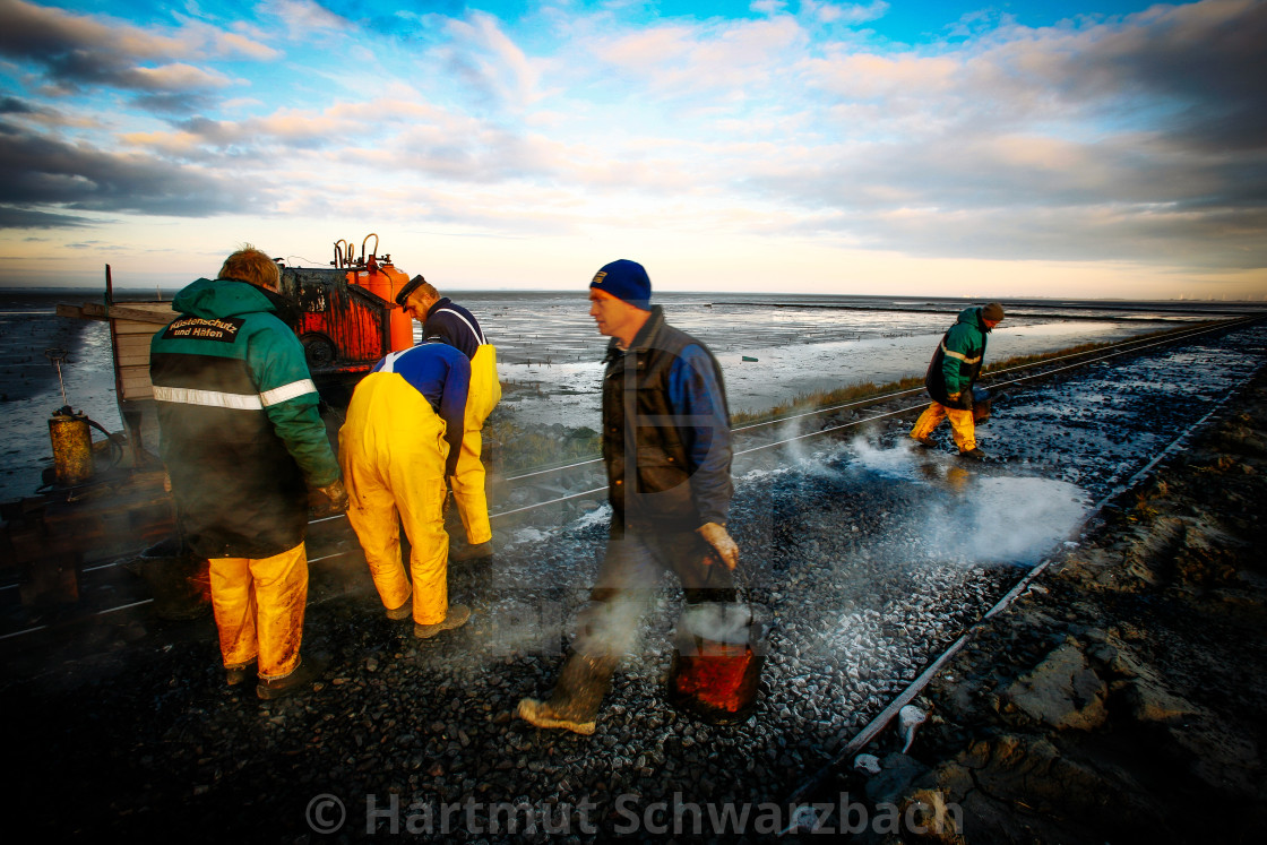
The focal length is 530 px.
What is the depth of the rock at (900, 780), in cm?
233.8
